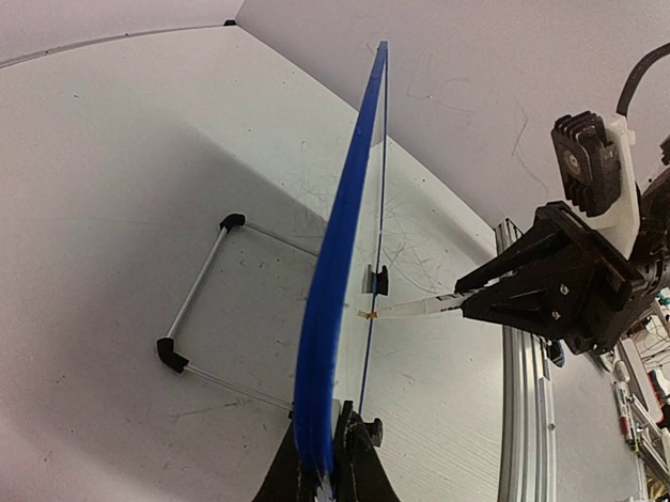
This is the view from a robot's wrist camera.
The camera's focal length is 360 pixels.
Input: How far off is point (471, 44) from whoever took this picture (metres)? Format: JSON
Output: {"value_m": 0.573}
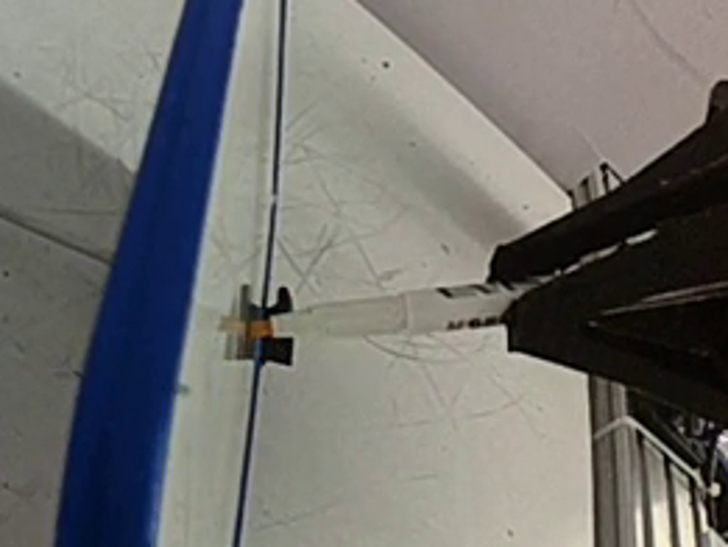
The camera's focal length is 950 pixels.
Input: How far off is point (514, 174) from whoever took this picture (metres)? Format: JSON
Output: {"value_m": 0.711}
